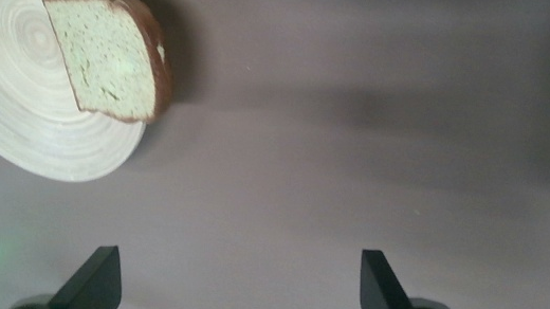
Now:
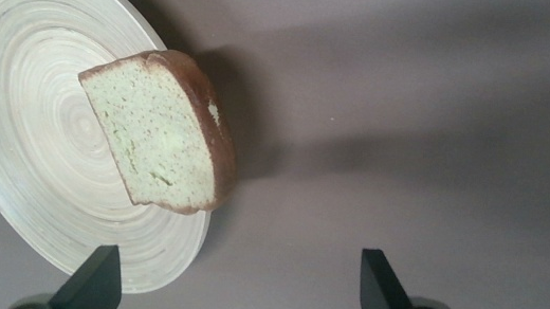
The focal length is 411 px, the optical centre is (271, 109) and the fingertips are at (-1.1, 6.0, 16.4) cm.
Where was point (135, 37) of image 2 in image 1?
out of view
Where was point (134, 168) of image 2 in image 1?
[86, 82]
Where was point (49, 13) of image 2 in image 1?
out of view
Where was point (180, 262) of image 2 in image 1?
[115, 160]
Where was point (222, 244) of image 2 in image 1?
[150, 150]
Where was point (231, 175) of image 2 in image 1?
[167, 98]
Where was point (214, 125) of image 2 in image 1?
[160, 61]
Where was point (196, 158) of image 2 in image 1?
[142, 83]
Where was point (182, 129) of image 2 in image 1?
[134, 60]
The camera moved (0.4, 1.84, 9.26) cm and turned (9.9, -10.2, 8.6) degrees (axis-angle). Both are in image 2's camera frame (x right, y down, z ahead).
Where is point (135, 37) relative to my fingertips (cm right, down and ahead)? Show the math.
Match in image 1: out of view, so can't triangulate
Estimated depth: about 27.9 cm
Right of the camera = (x - centre x) * depth / focal length = (135 - 271) * 27.9 / 411 = -9.2 cm
Down from the camera = (y - centre y) * depth / focal length = (37 - 109) * 27.9 / 411 = -4.9 cm
From the fingertips = (right, down, depth) - fingertips = (-9.2, -4.9, 27.9) - (-1.1, 6.0, 16.4) = (-8.1, -10.9, 11.5) cm
Between the fingers? no
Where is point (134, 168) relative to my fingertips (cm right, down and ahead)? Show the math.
Match in image 1: (86, 82)
Lens distortion: small
Corrected for the turn = (86, 82) rotated by (-9.9, 10.2, -8.6) degrees = (170, 174)
Shift in x = 170 - 134 = 36 px
Pixels from centre = 170 - 271 = -101 px
Depth = (focal length * move right - pixels from centre * move ahead) / shift = (411 * 0.4 - (-101) * 9.26) / 36 = (164.4 - (-935.26)) / 36 = 1099.66 / 36 = 30.5 cm
Right of the camera = (x - centre x) * depth / focal length = (134 - 271) * 30.5 / 411 = -10.2 cm
Down from the camera = (y - centre y) * depth / focal length = (168 - 109) * 30.5 / 411 = 4.4 cm
From the fingertips = (right, down, depth) - fingertips = (-10.2, 4.4, 30.5) - (-1.1, 6.0, 16.4) = (-9.1, -1.6, 14.1) cm
Between the fingers? no
